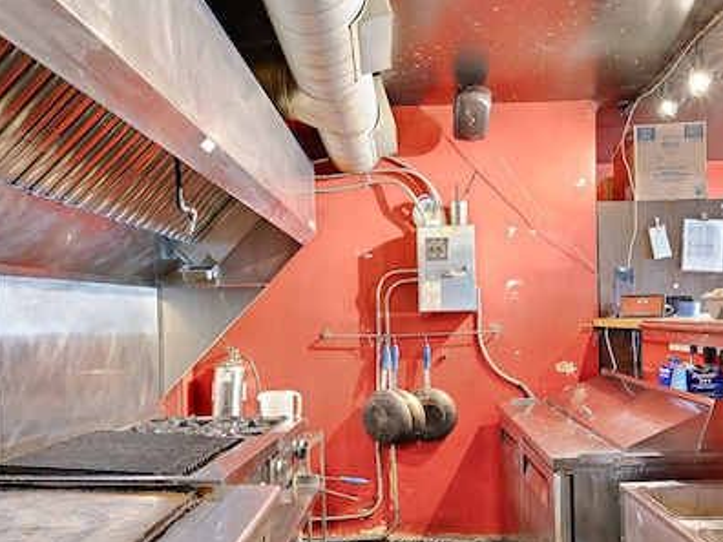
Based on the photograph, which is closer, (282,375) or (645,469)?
(645,469)

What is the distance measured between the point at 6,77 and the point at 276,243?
187 cm

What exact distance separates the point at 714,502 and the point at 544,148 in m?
2.22

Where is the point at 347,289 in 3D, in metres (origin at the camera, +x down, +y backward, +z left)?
(0.12, -3.57, 0.07)

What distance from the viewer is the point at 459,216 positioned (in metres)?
3.43

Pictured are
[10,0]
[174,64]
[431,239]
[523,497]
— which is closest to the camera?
[10,0]

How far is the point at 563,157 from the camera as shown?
3531 millimetres

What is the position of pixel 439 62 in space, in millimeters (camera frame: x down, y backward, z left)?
(-1021, -3047, -392)

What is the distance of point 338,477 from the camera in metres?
3.46

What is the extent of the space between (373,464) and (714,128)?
3028mm

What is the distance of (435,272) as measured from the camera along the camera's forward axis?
333 centimetres

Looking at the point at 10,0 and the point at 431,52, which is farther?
the point at 431,52

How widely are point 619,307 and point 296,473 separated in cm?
204

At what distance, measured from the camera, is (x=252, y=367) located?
141 inches

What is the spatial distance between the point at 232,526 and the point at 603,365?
2664 millimetres

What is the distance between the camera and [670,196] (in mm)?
3345

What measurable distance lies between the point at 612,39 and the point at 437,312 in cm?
164

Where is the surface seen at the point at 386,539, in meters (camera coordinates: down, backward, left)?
(1.59, -3.44, -0.15)

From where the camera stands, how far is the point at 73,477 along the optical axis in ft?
5.71

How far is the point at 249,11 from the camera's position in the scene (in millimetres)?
2530

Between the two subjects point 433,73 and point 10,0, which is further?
point 433,73

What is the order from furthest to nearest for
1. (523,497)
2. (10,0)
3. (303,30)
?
(523,497)
(303,30)
(10,0)

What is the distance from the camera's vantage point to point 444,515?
343cm
